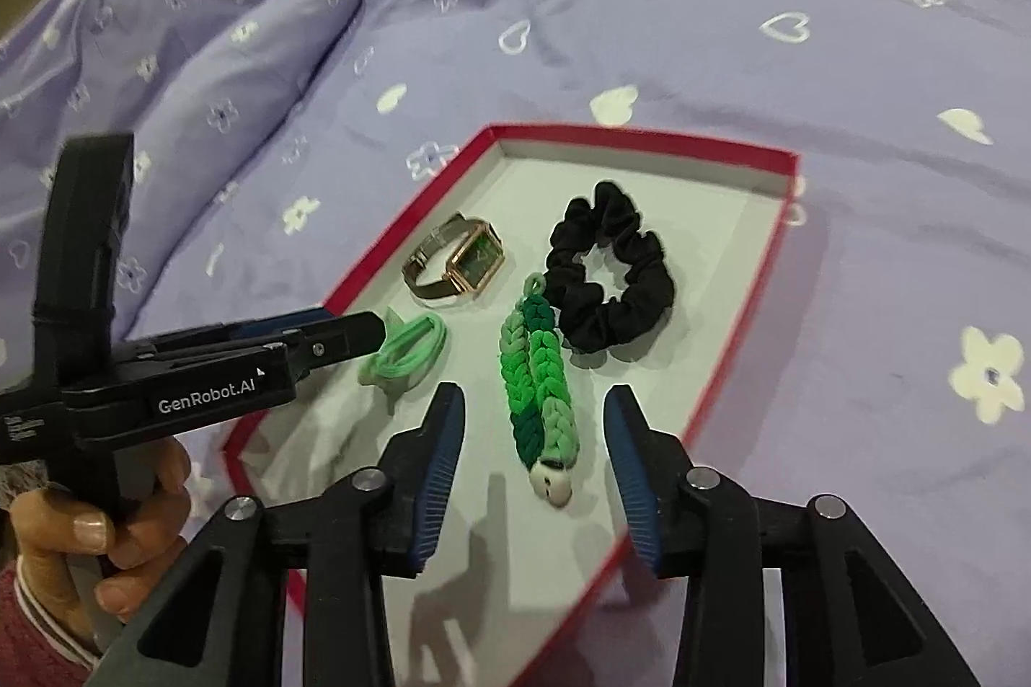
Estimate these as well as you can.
<question>Reading the photo row by row from the bottom, which of the shallow red-rimmed box lid or the black scrunchie would you reach first?</question>
<answer>The shallow red-rimmed box lid.</answer>
<question>With y pointing up, when moving the mouse from the black scrunchie to the shallow red-rimmed box lid, is the vertical offset negative or positive?</question>
<answer>Negative.</answer>
